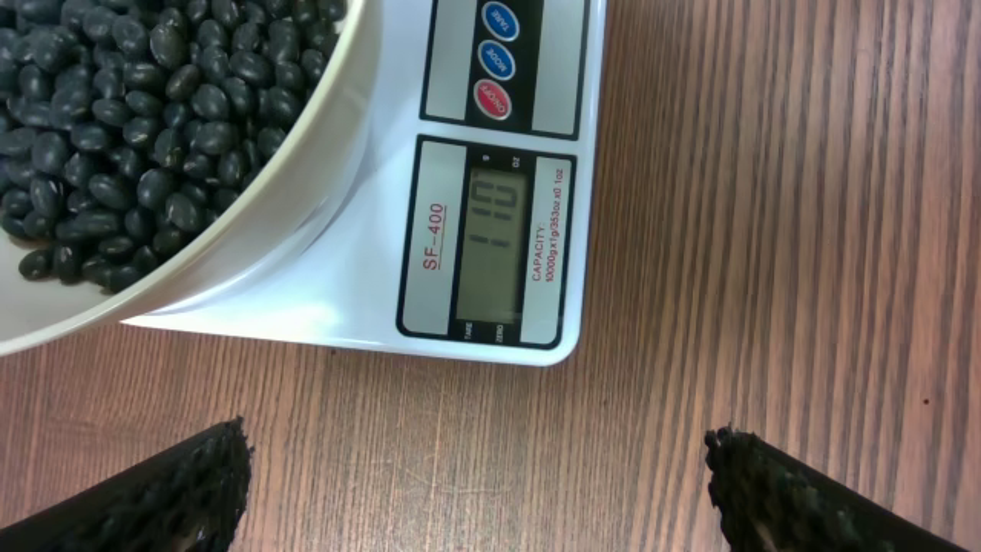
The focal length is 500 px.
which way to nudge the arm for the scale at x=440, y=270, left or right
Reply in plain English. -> Relative to the end effector, the scale at x=440, y=270 falls on the left.
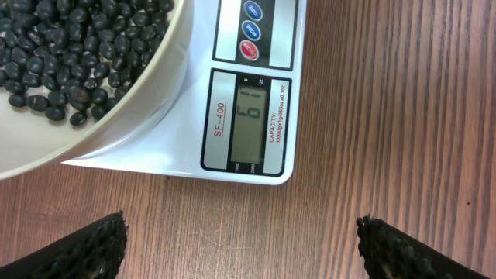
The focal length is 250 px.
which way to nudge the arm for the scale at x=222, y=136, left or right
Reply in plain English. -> Relative to the end effector, the scale at x=222, y=136 falls on the left.
